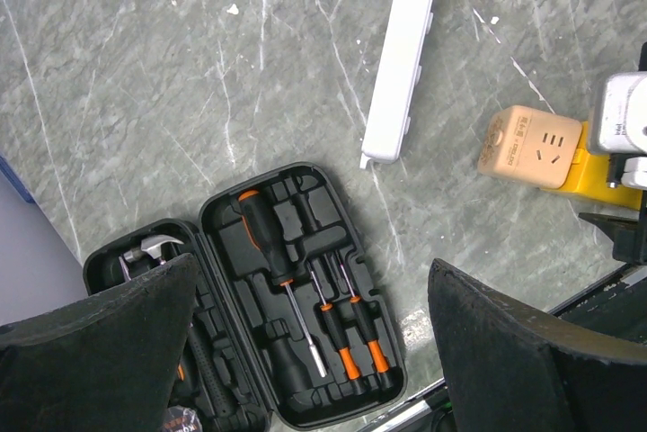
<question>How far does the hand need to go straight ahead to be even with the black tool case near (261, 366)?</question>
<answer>5.2 centimetres</answer>
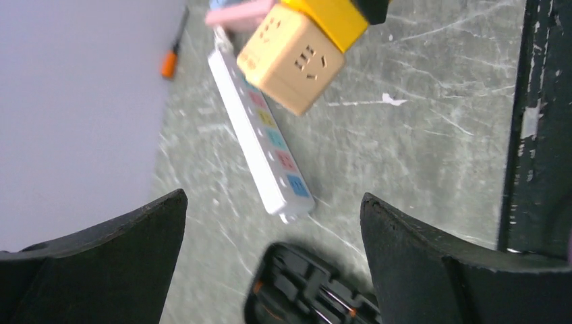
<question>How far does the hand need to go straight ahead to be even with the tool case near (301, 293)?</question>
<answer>2.9 centimetres</answer>
